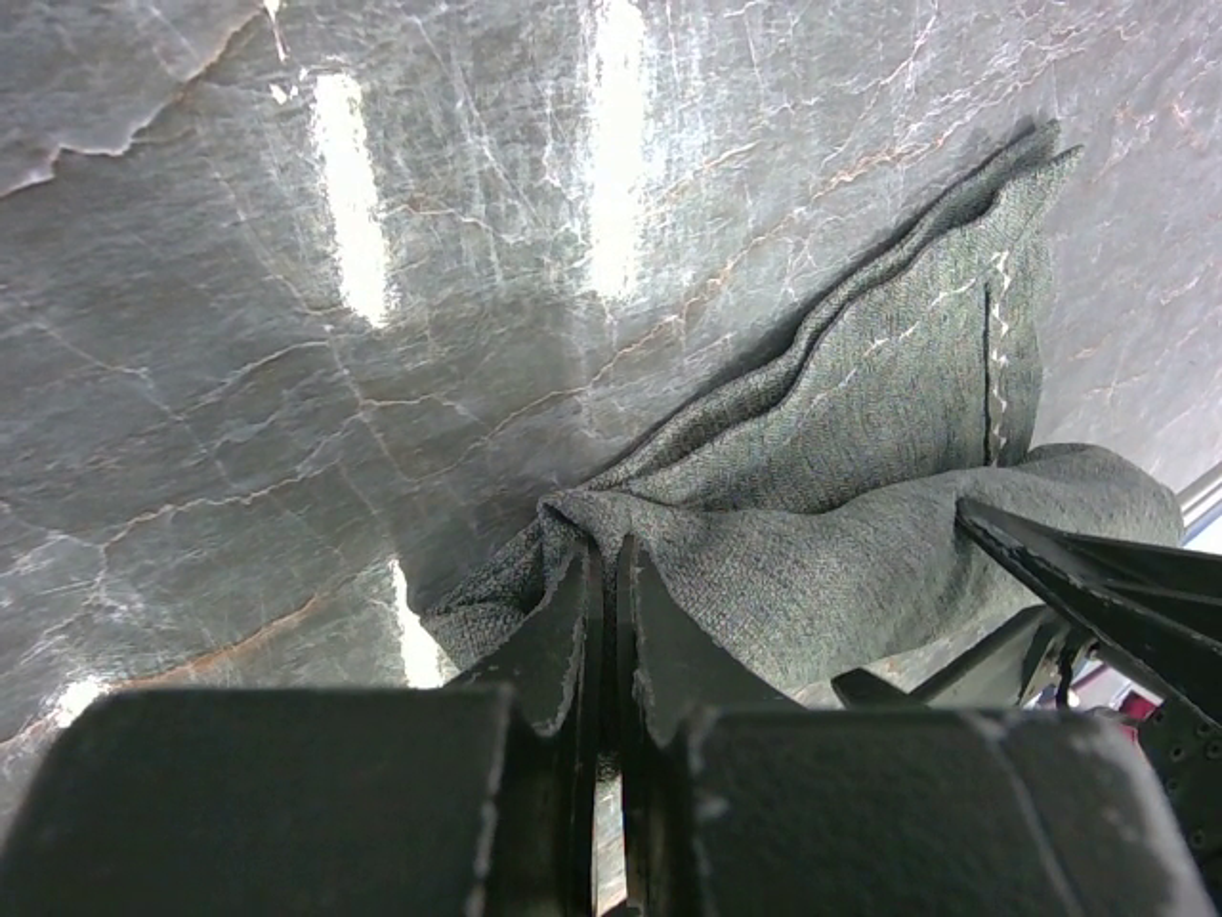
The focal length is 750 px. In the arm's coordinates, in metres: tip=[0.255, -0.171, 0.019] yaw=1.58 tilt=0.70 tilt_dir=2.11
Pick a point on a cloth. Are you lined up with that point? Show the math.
Cloth: pixel (860, 430)
Going straight down, the gripper lands at: (573, 520)
Error right in the picture ≈ 0.093 m
Error up in the picture ≈ -0.008 m, after correcting for the viewing angle (in raw pixels, the point is above the landing spot)
Picture right, in the arm's axes = (cos(yaw), sin(yaw)) = (cos(1.58), sin(1.58)) = (-0.009, 1.000)
Picture up, in the arm's axes = (-sin(yaw), cos(yaw)) = (-1.000, -0.009)
Move = error right × picture right + error up × picture up = 0.093 × (-0.009, 1.000) + (-0.008) × (-1.000, -0.009) = (0.007, 0.093) m
Goal = tip + move = (0.255, -0.171) + (0.007, 0.093) = (0.262, -0.078) m
Length of the move = √(0.007² + 0.093²) = 0.093 m
Lined up (within 0.02 m)? 0.093 ≥ 0.02, so no
